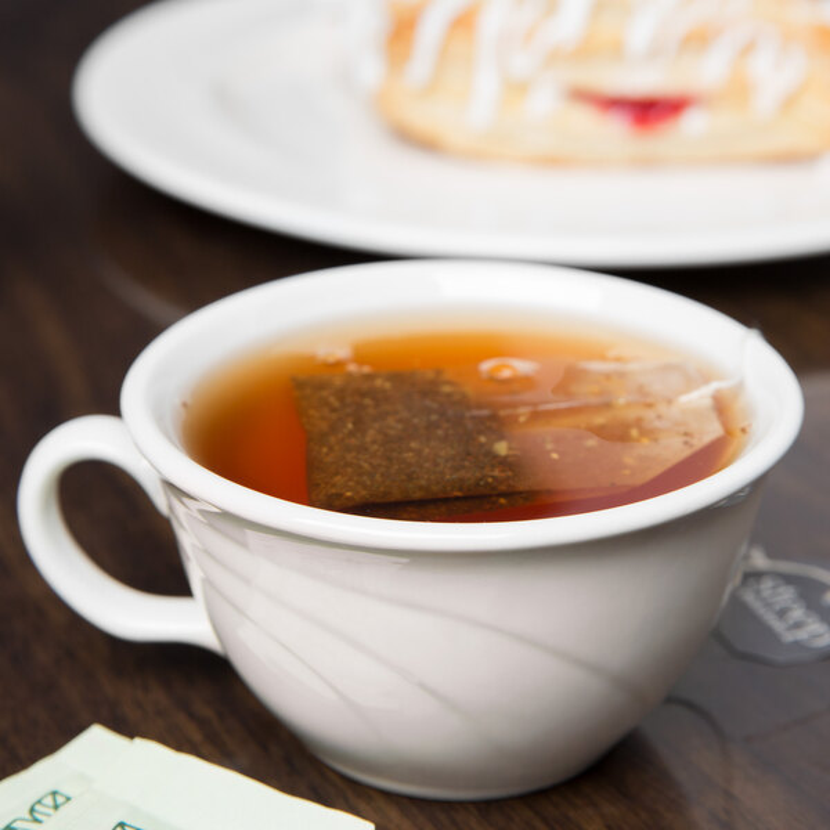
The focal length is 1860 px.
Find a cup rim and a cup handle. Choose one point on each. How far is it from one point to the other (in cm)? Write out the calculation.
Cup rim: pixel (441, 531), depth ≈ 23.1 cm
Cup handle: pixel (74, 559), depth ≈ 28.5 cm
Difference in the image plane ≈ 5.6 cm
Depth difference = 28.5 - 23.1 = 5.4 cm
Distance = √(difference in the image plane² + depth difference²) = √(5.6² + 5.4²) = 7.8 cm
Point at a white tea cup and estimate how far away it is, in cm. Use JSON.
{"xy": [422, 592], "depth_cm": 23.8}
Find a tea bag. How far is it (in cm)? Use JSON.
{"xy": [497, 440], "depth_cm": 26.9}
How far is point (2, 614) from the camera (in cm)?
30.7
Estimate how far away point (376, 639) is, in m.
0.244
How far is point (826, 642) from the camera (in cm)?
29.6
